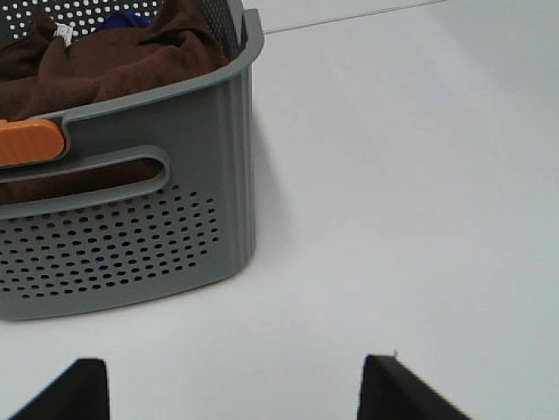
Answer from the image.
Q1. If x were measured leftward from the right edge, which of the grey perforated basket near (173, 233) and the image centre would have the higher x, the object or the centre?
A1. The object.

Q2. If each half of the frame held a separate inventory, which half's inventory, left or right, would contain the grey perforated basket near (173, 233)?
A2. Left.

